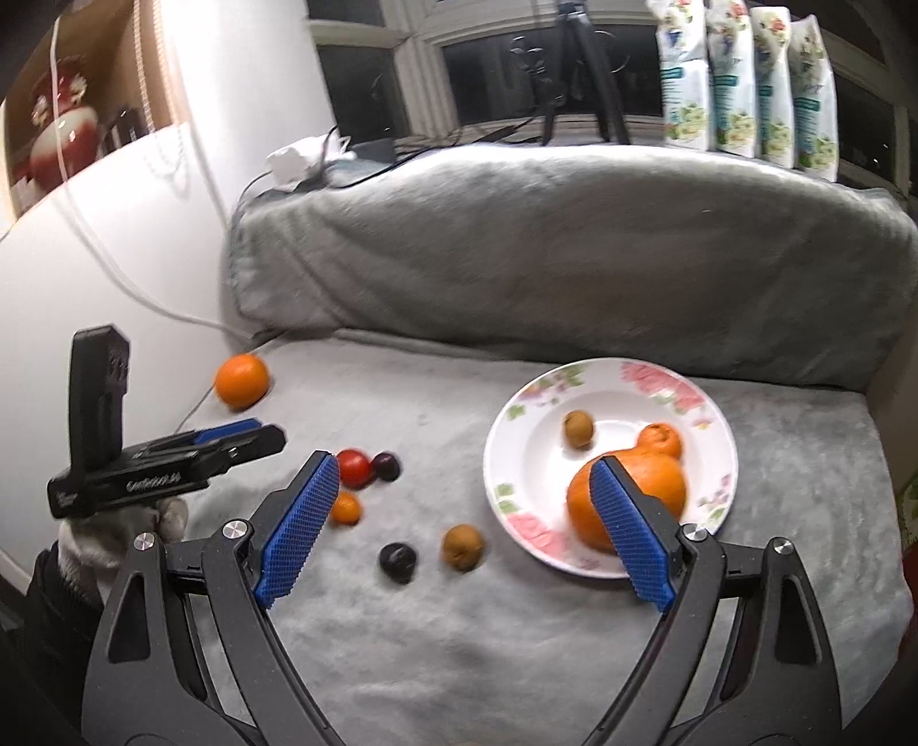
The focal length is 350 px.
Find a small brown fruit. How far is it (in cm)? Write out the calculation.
Position in the image: (578, 423)
Edge pixels: (579, 410), (579, 449)
Span in the image = 449 - 410 = 39 px
Actual span ≈ 2.9 cm
Distance = focal length · actual span / span in the image = 350 · 2.9 / 39 = 26.0 cm
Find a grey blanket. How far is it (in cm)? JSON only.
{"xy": [514, 651], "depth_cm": 15.1}
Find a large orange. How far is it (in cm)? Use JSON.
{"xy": [244, 379], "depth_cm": 36.8}
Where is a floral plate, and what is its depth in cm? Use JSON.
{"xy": [531, 467], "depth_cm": 24.5}
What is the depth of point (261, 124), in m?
0.425
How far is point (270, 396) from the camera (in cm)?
39.3
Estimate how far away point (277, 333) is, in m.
0.501
